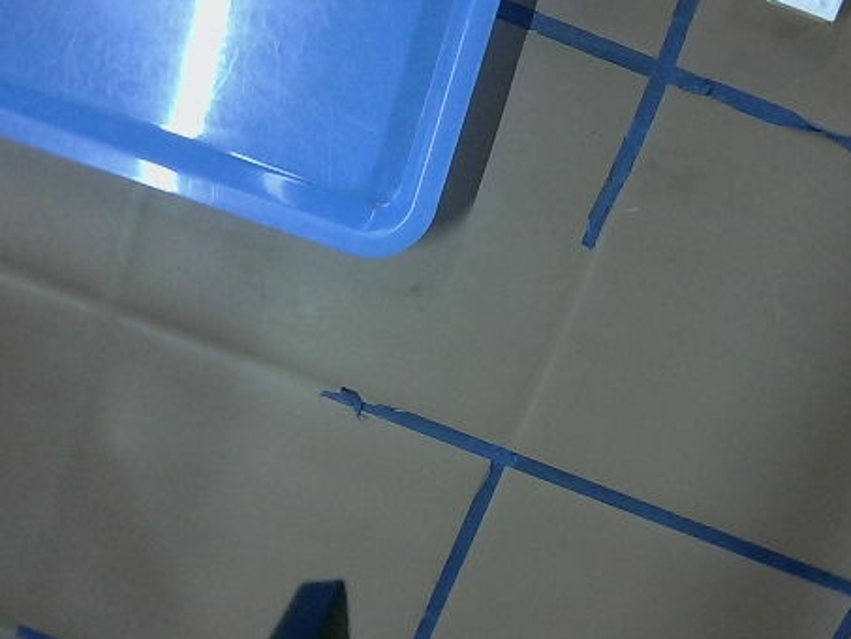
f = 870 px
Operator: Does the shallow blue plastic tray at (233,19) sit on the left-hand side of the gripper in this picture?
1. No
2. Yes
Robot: 2
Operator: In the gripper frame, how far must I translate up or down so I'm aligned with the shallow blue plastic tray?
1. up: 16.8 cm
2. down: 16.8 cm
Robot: 1
